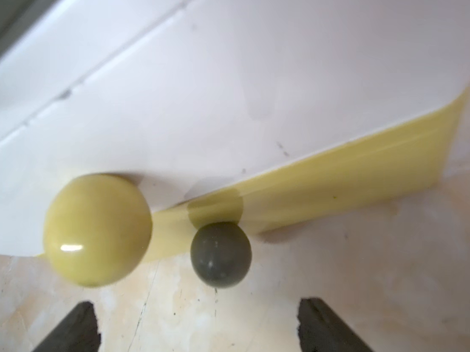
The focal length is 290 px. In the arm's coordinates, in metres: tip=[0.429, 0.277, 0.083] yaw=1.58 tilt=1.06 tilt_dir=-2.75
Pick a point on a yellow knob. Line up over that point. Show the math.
Yellow knob: at (97, 229)
Going straight down, the gripper lands at: (272, 323)
Gap right in the picture ≈ -0.002 m
Gap up in the picture ≈ 0.020 m
Picture right, in the arm's axes = (cos(yaw), sin(yaw)) = (cos(1.58), sin(1.58)) = (-0.009, 1.000)
Picture up, in the arm's axes = (-sin(yaw), cos(yaw)) = (-1.000, -0.009)
Move = gap right × picture right + gap up × picture up = -0.002 × (-0.009, 1.000) + 0.020 × (-1.000, -0.009) = (-0.020, -0.002) m
Target = tip + move = (0.429, 0.277) + (-0.020, -0.002) = (0.409, 0.275) m
Distance to move = √((-0.020)² + (-0.002)²) = 0.02010 m
Lined up already (within 0.02 m)? 0.02010 ≥ 0.02, so no
